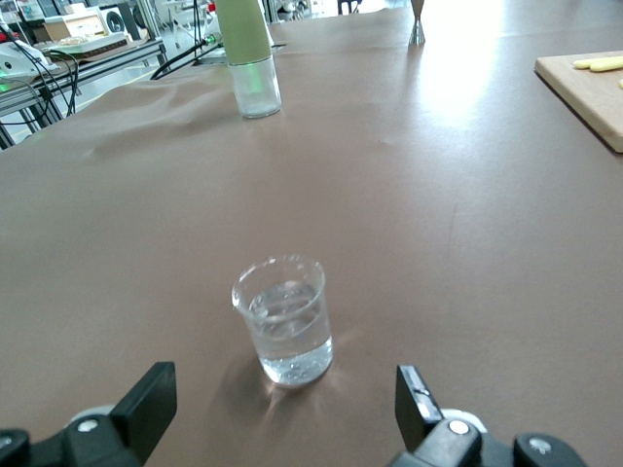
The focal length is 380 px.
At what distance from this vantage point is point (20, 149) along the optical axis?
0.644 meters

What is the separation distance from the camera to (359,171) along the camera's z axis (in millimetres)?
411

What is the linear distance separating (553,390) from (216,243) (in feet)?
0.869

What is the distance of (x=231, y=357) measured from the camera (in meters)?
0.234

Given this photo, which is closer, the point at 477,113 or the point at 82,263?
the point at 82,263

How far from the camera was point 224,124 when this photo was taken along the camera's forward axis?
0.605m

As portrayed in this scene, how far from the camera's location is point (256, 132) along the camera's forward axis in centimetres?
55.2

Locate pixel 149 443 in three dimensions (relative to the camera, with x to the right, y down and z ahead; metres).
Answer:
(-0.055, 0.070, 0.125)

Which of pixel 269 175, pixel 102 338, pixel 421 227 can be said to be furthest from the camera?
pixel 269 175

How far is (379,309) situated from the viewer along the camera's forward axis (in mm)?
248

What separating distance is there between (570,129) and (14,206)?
668 millimetres

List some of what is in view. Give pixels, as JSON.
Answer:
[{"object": "glass", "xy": [284, 332]}]

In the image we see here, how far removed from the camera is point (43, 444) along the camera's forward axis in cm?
10.5

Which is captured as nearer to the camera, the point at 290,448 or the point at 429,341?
the point at 290,448

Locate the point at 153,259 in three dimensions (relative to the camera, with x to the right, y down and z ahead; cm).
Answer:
(-14.1, 2.1, 33.0)

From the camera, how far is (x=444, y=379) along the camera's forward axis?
20.3 centimetres

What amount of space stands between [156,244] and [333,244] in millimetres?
166

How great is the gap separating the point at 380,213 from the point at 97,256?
263 mm
